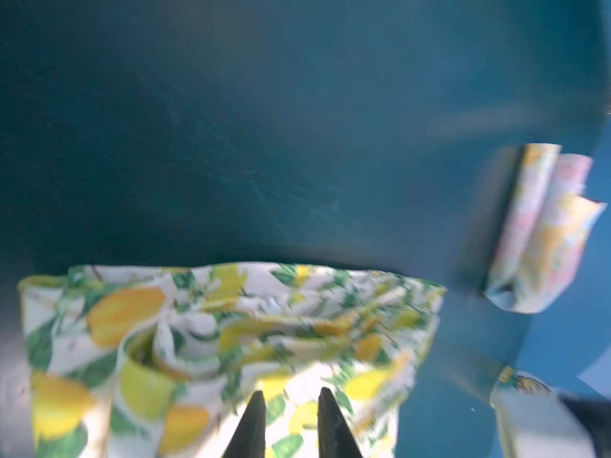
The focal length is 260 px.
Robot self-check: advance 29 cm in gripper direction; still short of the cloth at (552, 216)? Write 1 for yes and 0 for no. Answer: 0
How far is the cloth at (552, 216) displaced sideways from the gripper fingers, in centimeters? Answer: 27.6 cm to the right
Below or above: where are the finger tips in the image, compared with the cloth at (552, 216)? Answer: below
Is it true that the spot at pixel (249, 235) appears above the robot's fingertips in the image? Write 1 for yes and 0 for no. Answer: 1
